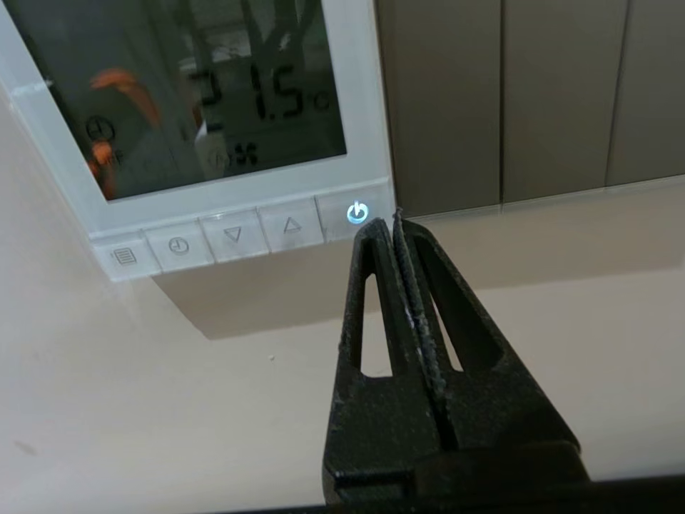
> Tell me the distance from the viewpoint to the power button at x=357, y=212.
117 mm
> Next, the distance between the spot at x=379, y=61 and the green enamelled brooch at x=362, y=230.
I don't see any green enamelled brooch in this image.
